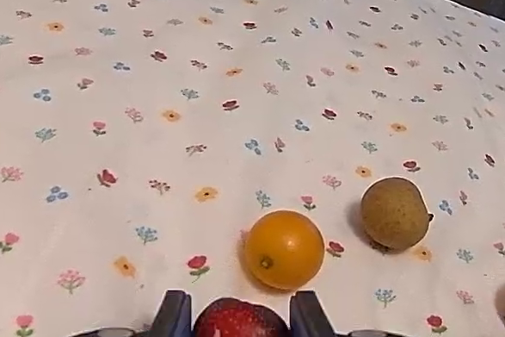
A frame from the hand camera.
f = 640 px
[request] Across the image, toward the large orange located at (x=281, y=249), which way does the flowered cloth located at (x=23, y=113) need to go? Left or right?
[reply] Right
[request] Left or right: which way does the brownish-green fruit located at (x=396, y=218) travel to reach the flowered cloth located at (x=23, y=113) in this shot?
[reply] Left
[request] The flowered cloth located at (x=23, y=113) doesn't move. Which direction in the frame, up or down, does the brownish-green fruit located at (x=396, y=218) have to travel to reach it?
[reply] Up
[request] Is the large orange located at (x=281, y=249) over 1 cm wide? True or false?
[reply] True
